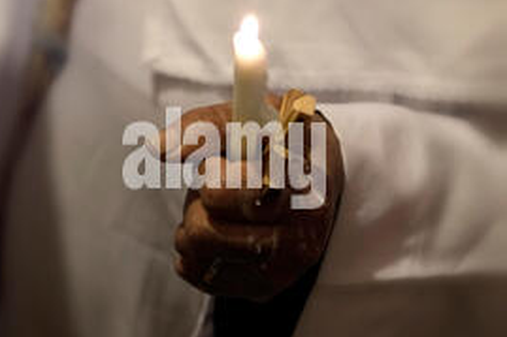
Relative to the camera, the lit candle located at (249, 74) sits at a depth of 32in.
